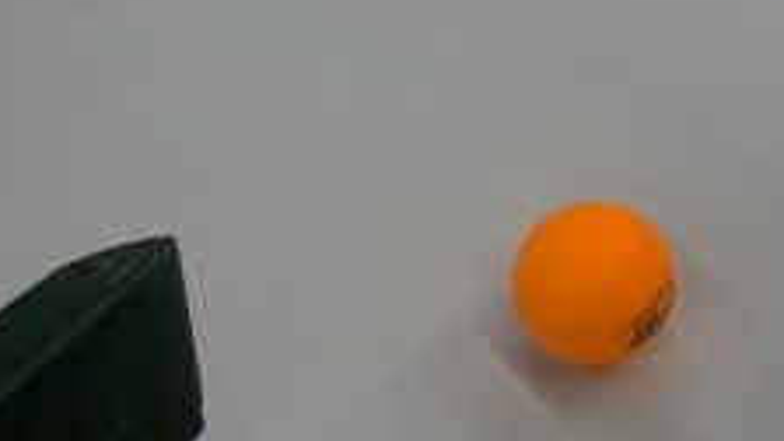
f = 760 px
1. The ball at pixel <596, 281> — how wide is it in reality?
39 mm.
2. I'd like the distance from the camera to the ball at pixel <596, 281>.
175 mm.
